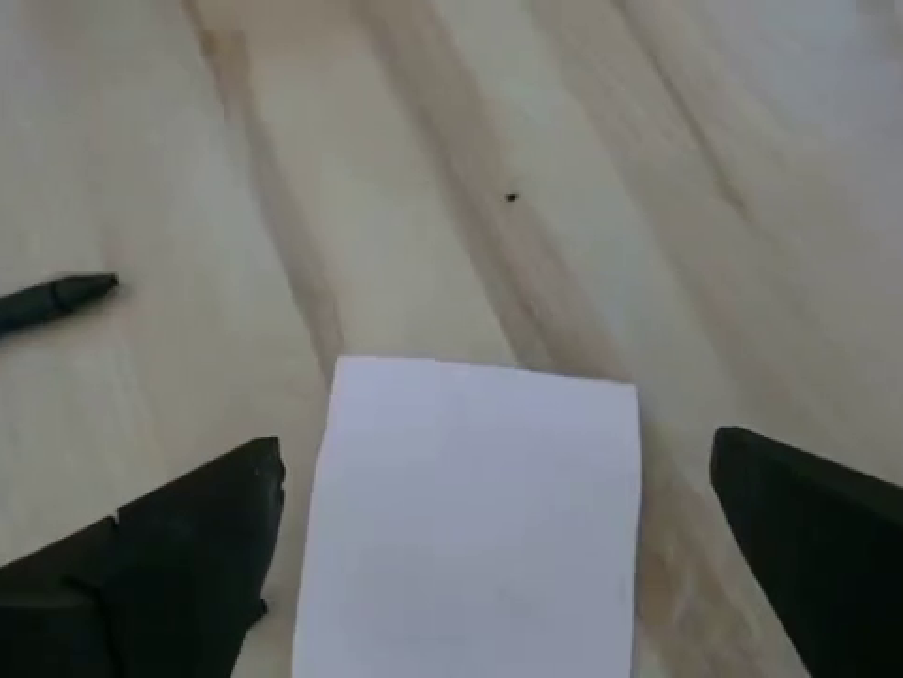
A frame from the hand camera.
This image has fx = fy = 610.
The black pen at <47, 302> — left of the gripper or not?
yes
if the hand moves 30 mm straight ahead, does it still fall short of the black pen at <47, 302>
yes
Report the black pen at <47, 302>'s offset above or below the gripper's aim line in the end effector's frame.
up by 11 mm
